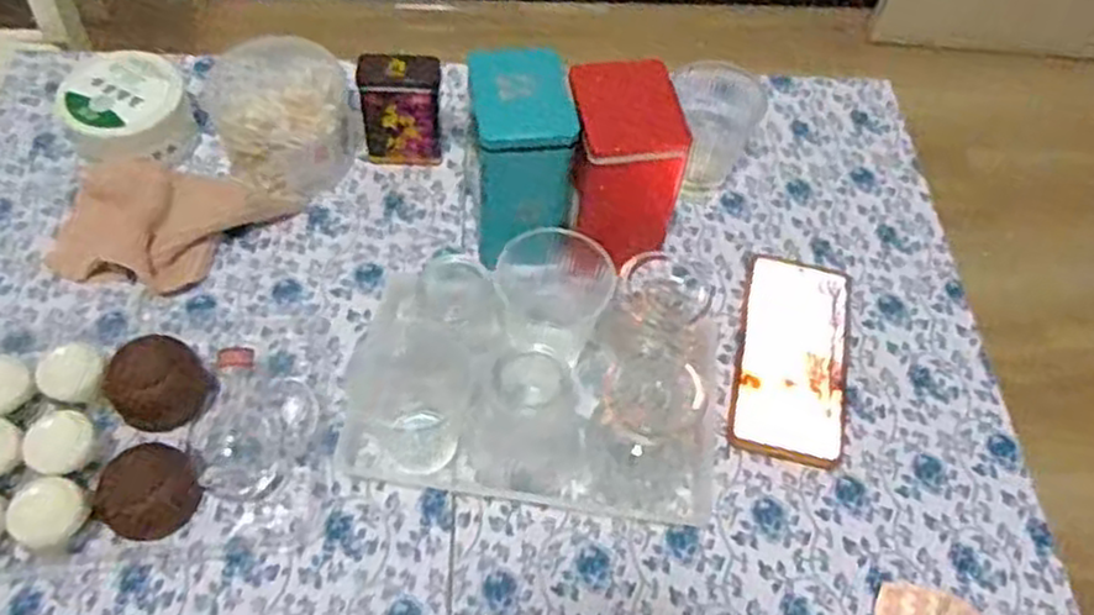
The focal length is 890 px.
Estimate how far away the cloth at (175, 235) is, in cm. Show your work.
Edges: (86, 168), (293, 214)
Real size parallel to the image plane ≈ 15.5 cm
Size in pixels = √((293 - 86)² + (214 - 168)²) = 212 px
Distance from the camera = focal length × real size / size in pixels = 890 × 15.5 / 212 = 65.1 cm
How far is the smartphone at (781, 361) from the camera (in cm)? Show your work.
Edges: (808, 264), (781, 459)
Real size parallel to the image plane ≈ 14.1 cm
Size in pixels = √((808 - 781)² + (459 - 264)²) = 197 px
Distance from the camera = focal length × real size / size in pixels = 890 × 14.1 / 197 = 63.7 cm
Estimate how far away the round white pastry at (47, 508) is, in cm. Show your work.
Edges: (5, 512), (90, 512)
Real size parallel to the image plane ≈ 5.0 cm
Size in pixels = 90 - 5 = 85 px
Distance from the camera = focal length × real size / size in pixels = 890 × 5.0 / 85 = 52.4 cm
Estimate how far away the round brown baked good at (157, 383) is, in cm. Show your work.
Edges: (101, 385), (213, 385)
Real size parallel to the image plane ≈ 7.4 cm
Size in pixels = 213 - 101 = 112 px
Distance from the camera = focal length × real size / size in pixels = 890 × 7.4 / 112 = 58.8 cm
